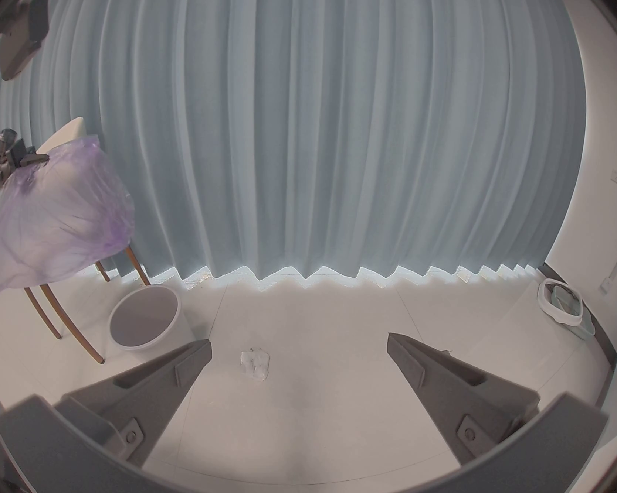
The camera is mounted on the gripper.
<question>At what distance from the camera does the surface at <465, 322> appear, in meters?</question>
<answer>around 0.621 meters</answer>
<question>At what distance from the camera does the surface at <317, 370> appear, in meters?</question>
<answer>around 0.524 meters</answer>
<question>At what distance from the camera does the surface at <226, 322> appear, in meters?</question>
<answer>around 0.671 meters</answer>
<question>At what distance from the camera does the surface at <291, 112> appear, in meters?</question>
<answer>around 0.535 meters</answer>
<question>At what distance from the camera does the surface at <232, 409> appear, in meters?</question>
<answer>around 0.404 meters</answer>
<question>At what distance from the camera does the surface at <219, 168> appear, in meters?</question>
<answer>around 0.626 meters</answer>
